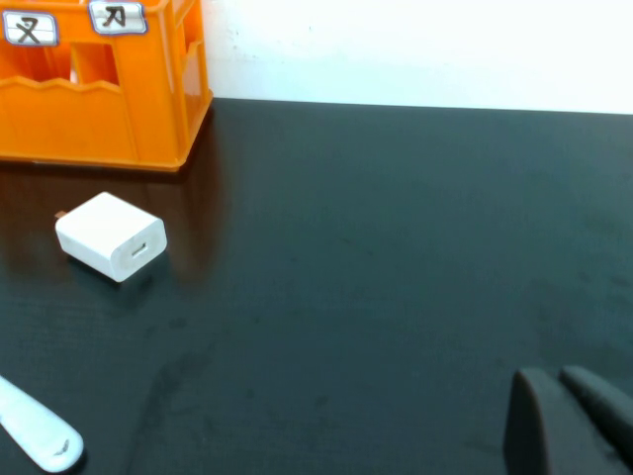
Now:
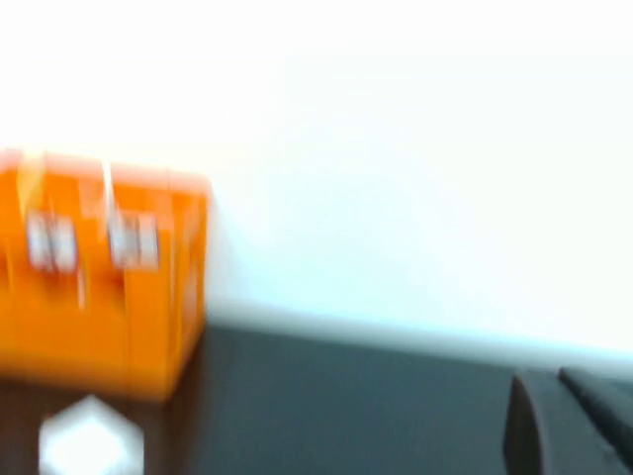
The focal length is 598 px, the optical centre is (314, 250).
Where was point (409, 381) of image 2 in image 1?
[436, 154]
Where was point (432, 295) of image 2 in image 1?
[461, 57]
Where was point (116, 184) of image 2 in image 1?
out of view
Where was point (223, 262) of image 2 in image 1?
[224, 39]
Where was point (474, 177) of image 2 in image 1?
out of view
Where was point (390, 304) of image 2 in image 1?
[413, 72]
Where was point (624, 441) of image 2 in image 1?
on the gripper
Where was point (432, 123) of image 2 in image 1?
out of view
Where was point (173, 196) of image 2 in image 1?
out of view
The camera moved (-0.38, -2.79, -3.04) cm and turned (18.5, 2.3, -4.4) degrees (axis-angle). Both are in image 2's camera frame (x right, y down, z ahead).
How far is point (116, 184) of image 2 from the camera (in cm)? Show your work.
In image 1: out of view, so can't triangulate
Depth ≈ 57.3 cm
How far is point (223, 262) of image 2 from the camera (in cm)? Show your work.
In image 1: (224, 39)
Lens distortion: small
With the camera's turn undone = (224, 39) rotated by (-18.5, -2.3, 4.4) degrees = (214, 233)
Shift in y = 233 - 262 = -29 px
Pixels from centre = 233 - 250 = -17 px
Depth = (focal length × move down - pixels from centre × move ahead) / shift = (598 × (-2.79) - (-17) × (-3.04)) / (-29) = (-1668.42 - 51.68) / (-29) = -1720.1 / (-29) = 59.3 cm
